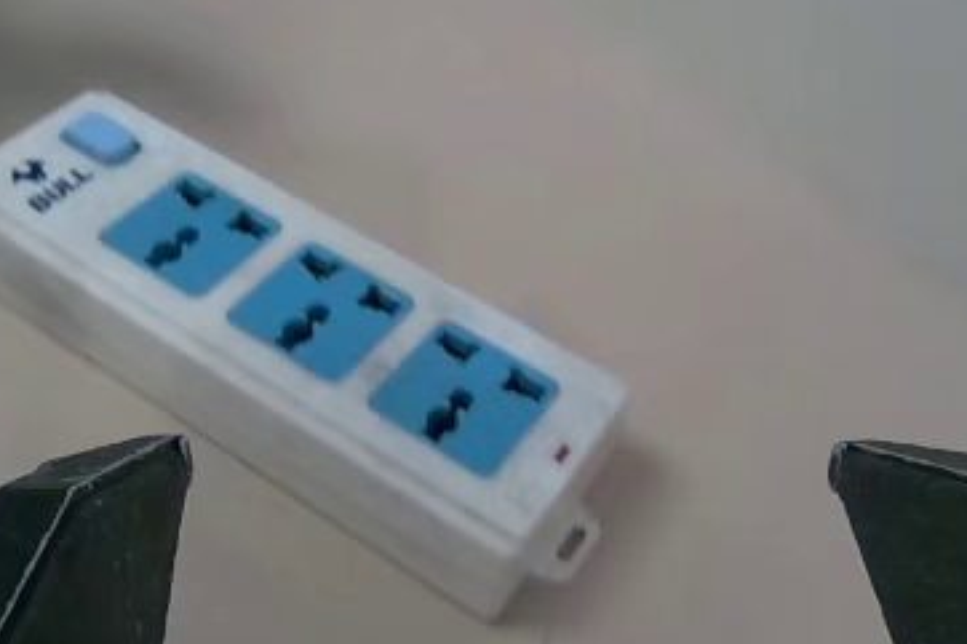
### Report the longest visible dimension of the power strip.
17.8 centimetres

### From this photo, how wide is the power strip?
6.1 centimetres

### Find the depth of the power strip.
23.4 centimetres

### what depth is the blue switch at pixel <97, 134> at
27.4 centimetres

